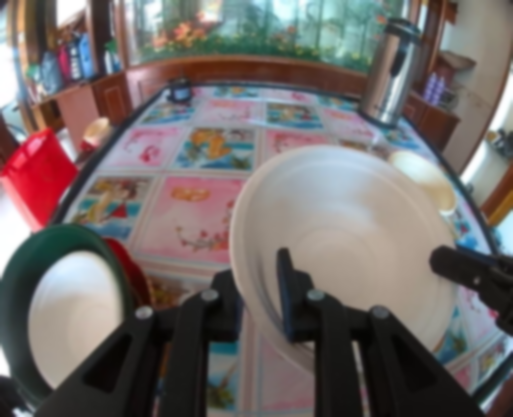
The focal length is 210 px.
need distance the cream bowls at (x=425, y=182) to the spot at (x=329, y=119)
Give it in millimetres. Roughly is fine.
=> 258 millimeters.
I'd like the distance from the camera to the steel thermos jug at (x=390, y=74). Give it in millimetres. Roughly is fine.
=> 350 millimeters.
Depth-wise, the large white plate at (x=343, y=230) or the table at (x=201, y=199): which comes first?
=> The large white plate.
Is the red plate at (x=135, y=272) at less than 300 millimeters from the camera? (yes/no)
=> Yes.
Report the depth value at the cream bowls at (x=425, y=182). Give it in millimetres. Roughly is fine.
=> 306 millimeters.
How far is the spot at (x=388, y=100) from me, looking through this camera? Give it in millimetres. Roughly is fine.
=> 403 millimeters.
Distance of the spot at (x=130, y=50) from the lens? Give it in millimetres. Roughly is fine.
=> 892 millimeters.
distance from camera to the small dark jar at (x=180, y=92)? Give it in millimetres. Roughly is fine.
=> 450 millimeters.
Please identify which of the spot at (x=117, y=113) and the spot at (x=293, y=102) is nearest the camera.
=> The spot at (x=293, y=102).
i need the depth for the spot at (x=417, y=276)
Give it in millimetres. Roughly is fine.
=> 115 millimeters.
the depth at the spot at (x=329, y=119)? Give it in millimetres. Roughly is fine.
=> 448 millimeters.
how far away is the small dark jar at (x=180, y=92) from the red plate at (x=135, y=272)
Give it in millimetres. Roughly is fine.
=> 460 millimeters.
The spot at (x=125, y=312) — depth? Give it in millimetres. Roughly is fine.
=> 113 millimeters.
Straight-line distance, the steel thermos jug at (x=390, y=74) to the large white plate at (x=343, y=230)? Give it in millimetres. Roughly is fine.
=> 447 millimeters.
